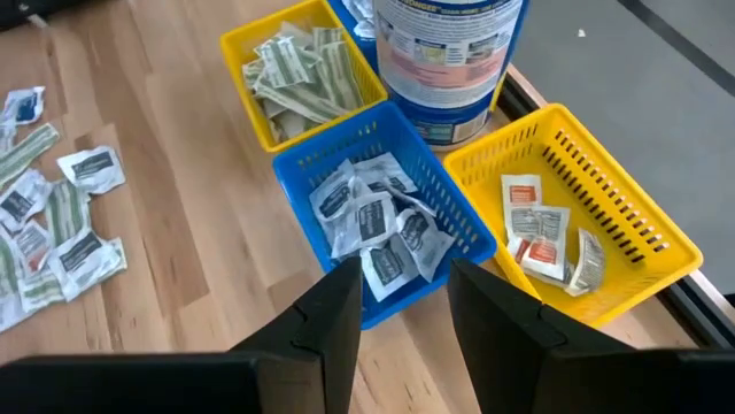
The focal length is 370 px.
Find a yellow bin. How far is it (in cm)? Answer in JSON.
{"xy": [544, 145], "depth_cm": 32.6}
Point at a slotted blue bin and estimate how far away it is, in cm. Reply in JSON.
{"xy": [376, 132], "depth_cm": 32.9}
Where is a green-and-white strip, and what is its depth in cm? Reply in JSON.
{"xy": [16, 159], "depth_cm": 38.6}
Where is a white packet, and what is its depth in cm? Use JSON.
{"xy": [90, 167], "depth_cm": 37.3}
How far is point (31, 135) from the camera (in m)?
0.40
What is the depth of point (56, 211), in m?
0.36
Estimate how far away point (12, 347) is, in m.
0.31
